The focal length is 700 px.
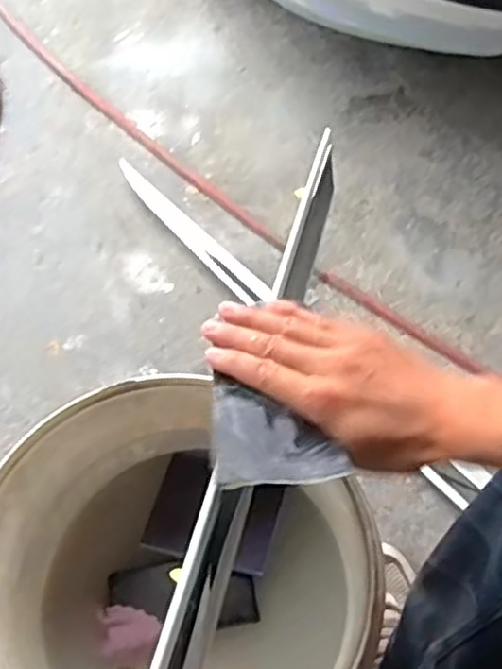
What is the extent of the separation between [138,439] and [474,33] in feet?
2.27

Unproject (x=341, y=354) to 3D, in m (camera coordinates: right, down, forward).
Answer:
(0.056, 0.014, 0.429)

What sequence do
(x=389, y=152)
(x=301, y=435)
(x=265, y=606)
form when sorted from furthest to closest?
(x=389, y=152)
(x=265, y=606)
(x=301, y=435)

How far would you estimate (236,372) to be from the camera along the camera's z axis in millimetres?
445

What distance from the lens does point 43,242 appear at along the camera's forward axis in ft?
3.56

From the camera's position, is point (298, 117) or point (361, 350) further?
point (298, 117)

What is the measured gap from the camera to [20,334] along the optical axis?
1.01m

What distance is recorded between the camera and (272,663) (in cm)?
72.7

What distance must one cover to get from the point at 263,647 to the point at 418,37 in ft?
2.63

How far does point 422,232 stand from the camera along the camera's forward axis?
104.2 centimetres

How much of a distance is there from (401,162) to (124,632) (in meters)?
0.82

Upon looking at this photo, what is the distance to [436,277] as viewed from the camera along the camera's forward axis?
1.00 m

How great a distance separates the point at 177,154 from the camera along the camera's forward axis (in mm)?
1151

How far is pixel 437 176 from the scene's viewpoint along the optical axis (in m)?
1.08

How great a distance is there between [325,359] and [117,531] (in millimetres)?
399

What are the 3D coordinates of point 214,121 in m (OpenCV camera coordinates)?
(-0.061, -0.348, 1.171)

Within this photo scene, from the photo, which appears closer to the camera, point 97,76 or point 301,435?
point 301,435

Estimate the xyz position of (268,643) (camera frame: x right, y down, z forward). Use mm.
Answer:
(18, 337, 740)

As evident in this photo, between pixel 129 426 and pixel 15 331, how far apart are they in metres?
0.48

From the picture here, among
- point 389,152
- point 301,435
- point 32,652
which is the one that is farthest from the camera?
point 389,152

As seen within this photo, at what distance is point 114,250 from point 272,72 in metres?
0.41

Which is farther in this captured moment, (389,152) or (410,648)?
(389,152)

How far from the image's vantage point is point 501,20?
35.50 inches
